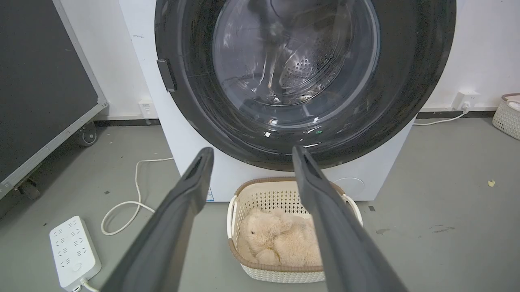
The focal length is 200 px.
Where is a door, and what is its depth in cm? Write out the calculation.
Position in the image: (410, 93)
Edge pixels: (165, 85), (435, 85)
Apparent size = 435 - 165 = 270 px
Actual size: about 48.2 cm
Distance = focal length * actual size / apparent size = 200 * 48.2 / 270 = 35.7 cm
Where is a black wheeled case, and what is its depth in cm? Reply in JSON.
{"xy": [44, 93], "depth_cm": 74.8}
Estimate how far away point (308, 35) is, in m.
0.39
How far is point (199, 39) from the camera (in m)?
0.35
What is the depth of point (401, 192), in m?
0.69
